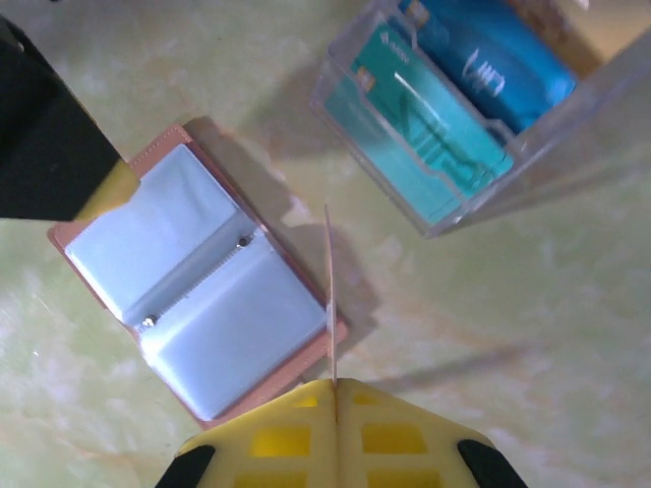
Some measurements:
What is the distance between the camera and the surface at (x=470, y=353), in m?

0.226 meters

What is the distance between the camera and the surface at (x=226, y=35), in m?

0.234 meters

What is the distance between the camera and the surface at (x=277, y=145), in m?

0.232 meters

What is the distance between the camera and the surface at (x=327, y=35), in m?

0.230 meters

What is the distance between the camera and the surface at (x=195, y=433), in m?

0.236 meters

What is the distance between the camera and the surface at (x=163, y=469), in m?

0.238 meters

